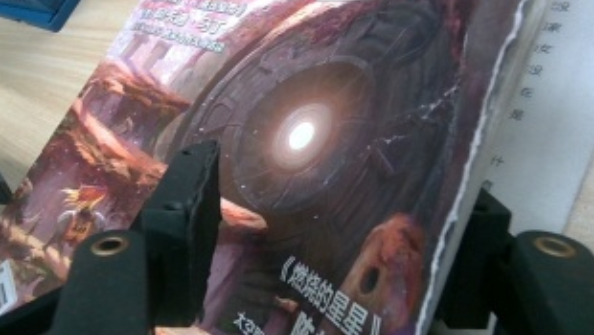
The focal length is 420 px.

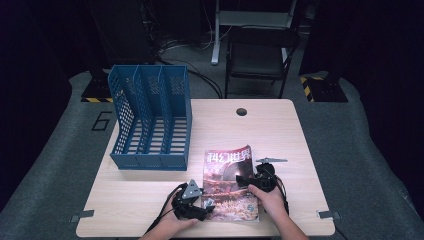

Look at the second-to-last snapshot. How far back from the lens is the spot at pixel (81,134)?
6.7 inches

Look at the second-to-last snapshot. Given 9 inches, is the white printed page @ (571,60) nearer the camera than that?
yes

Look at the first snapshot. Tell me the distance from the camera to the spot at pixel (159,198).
3.0 inches

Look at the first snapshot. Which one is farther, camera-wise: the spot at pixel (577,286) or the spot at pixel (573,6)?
the spot at pixel (573,6)

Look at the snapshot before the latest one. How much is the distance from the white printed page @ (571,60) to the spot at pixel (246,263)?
4.0 inches

